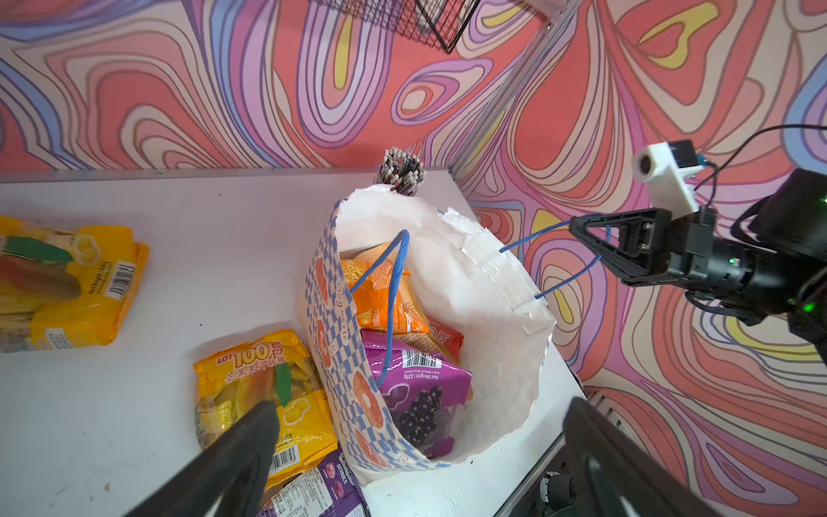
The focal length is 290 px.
(1) If the robot exchanged the positions of the yellow packet near (101, 309) and the orange snack packet near (371, 295), would the orange snack packet near (371, 295) appear on the right or left of the yellow packet near (101, 309)?
Solution: left
(2) Which way, left or right, should the view swing so the shot moves off the orange snack packet near (371, 295) and onto the yellow packet near (101, 309)?
Solution: left
